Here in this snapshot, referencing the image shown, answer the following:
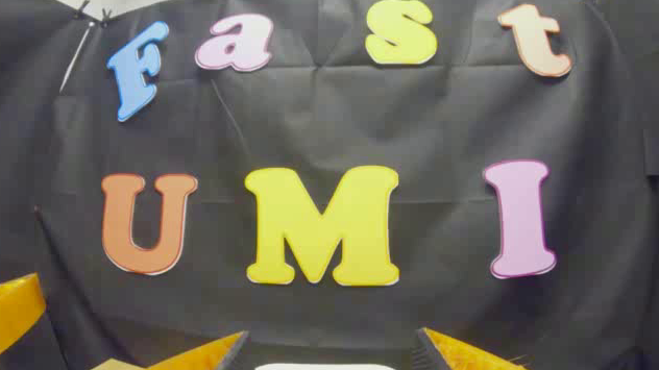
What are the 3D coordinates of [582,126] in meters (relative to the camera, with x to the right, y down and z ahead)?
(0.638, -0.171, 0.649)

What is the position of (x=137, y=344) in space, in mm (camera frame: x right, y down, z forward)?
(-539, 498, 707)

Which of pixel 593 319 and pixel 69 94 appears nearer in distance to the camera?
pixel 593 319

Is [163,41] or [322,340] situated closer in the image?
[322,340]

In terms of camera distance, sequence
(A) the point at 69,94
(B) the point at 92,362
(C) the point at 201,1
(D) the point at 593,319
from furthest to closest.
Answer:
(C) the point at 201,1, (A) the point at 69,94, (B) the point at 92,362, (D) the point at 593,319

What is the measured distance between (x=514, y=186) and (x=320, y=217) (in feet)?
1.464

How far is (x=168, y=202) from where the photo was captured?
0.774 metres

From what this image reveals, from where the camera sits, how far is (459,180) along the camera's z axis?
703 millimetres

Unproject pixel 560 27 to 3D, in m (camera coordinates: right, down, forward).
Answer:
(0.687, -0.542, 0.705)

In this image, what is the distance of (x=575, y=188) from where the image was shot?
25.22 inches

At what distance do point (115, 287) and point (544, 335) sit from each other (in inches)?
44.97

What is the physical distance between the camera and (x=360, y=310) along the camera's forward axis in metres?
0.679

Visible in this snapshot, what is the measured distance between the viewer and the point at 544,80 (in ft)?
2.284

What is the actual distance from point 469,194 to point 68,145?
1127mm

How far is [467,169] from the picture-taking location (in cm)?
70.5

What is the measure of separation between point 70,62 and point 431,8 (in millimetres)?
1183

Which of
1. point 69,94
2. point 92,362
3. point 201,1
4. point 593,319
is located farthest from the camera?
point 201,1

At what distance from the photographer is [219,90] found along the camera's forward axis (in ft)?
2.683

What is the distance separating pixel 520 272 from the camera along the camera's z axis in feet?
2.066

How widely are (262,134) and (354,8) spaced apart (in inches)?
19.69

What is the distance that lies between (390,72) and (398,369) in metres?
0.813

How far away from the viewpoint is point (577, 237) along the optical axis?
62.4 centimetres

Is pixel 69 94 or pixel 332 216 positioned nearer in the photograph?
pixel 332 216
